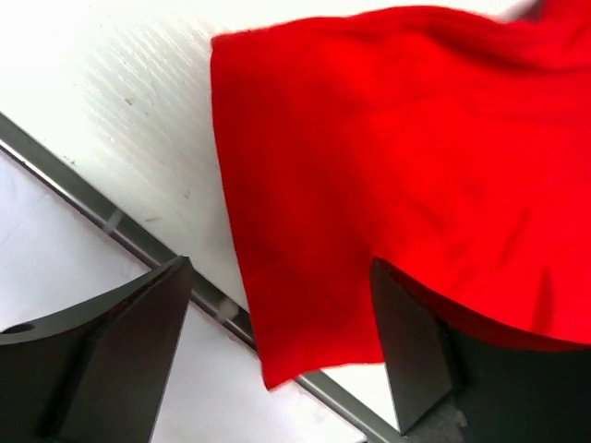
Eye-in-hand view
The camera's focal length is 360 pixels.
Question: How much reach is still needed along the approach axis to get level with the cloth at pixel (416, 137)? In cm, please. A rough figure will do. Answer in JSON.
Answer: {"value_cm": 3}

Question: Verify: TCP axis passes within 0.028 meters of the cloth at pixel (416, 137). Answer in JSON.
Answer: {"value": false}

